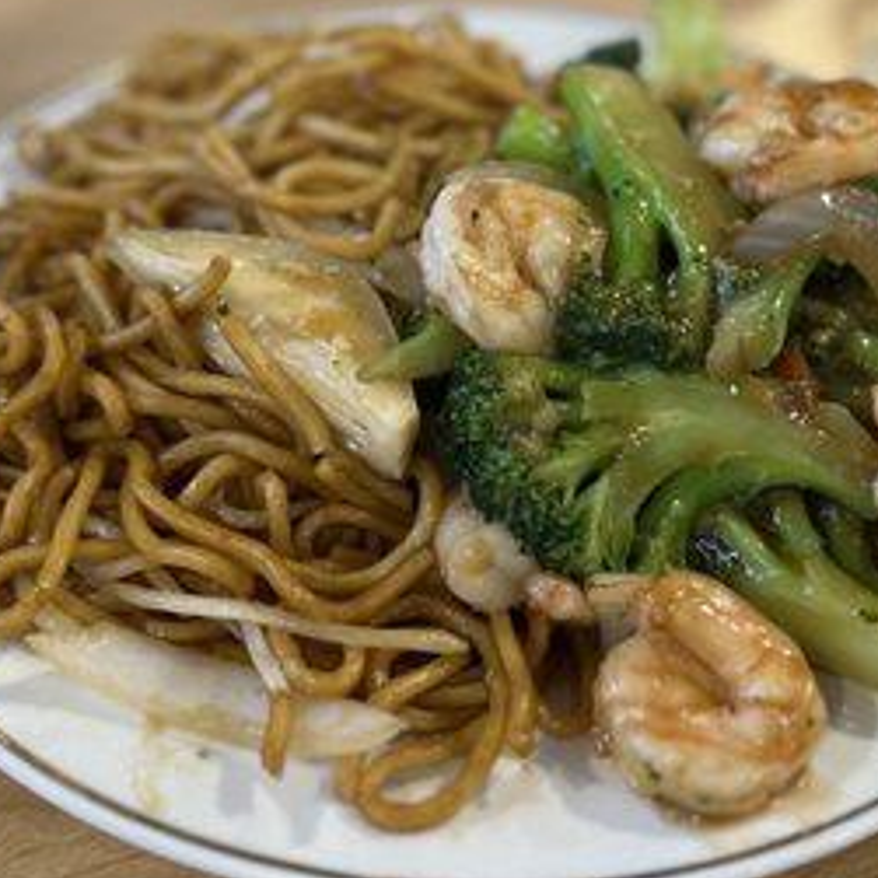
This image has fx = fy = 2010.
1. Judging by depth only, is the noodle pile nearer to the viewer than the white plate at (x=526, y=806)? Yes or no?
No
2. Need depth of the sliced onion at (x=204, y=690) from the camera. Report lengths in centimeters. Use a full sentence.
From the viewpoint of this photo, the sliced onion at (x=204, y=690) is 36.8 centimeters away.
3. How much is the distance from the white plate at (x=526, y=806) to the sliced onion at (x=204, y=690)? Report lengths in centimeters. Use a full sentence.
The direct distance between the white plate at (x=526, y=806) and the sliced onion at (x=204, y=690) works out to 6.4 centimeters.
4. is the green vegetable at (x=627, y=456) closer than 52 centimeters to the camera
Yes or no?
Yes
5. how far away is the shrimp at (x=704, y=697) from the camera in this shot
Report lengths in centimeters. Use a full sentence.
The distance between the lens and the shrimp at (x=704, y=697) is 34.8 centimeters.
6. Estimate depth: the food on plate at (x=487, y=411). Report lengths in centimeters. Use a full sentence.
The food on plate at (x=487, y=411) lies at roughly 37.5 centimeters from the camera.
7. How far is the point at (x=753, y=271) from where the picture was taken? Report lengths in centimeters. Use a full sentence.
From the viewpoint of this photo, the point at (x=753, y=271) is 39.8 centimeters away.
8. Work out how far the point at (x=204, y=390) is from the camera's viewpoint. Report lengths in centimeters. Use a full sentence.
From the viewpoint of this photo, the point at (x=204, y=390) is 41.0 centimeters away.
